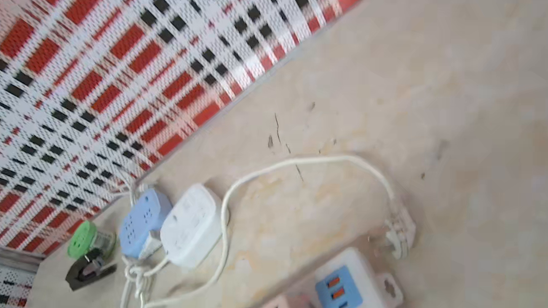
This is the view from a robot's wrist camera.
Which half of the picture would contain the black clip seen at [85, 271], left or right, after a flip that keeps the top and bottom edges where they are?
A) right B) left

A) right

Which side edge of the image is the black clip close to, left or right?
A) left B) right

A) left

